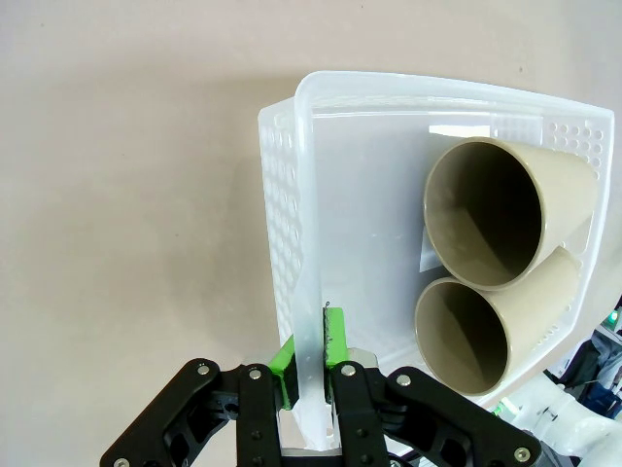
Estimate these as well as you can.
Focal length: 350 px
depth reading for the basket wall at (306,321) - 12 cm.
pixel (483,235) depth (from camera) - 22 cm.
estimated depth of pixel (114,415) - 21 cm.
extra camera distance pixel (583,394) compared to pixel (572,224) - 170 cm.
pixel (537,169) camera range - 15 cm.
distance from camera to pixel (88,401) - 20 cm.
